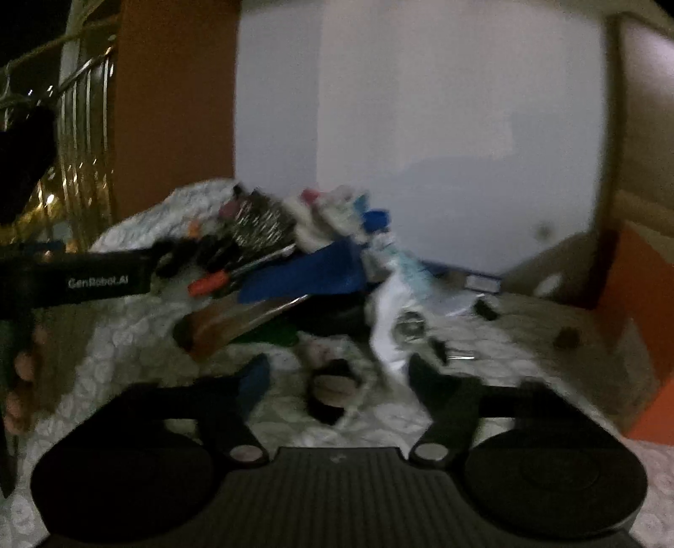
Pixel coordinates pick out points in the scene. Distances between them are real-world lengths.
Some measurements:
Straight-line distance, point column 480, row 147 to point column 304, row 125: 19 cm.
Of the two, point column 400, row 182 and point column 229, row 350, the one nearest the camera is point column 229, row 350.
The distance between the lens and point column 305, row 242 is 23 cm.
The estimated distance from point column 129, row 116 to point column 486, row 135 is 34 cm.
